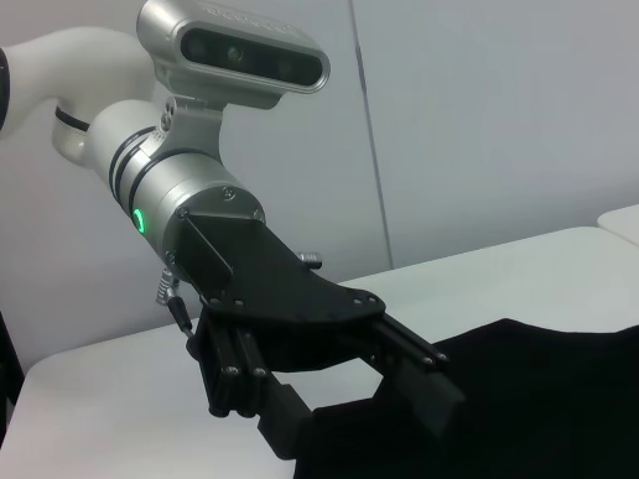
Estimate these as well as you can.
Say the depth of the point at column 535, row 406. Approximately 52.3 cm.
Is it the point at column 93, row 438 or the point at column 295, row 109 that's farther from the camera? The point at column 295, row 109.
How much is the distance from the point at column 378, row 87 to the point at column 565, row 186? Approximately 25.7 cm.
What's the distance from my viewpoint to the point at column 616, row 130? Approximately 85.9 cm.
Is the point at column 378, row 87 out past 40 cm from the camera? Write 1 for yes and 0 for no. 1
In three-dimensional space, how far apart are the point at column 616, row 130 and the point at column 318, row 40? Approximately 36.0 cm.
What's the range from the camera to the point at column 318, row 40? Approximately 78.1 cm.
Give me the range from the camera to the point at column 565, row 186. Approximately 87.8 cm.
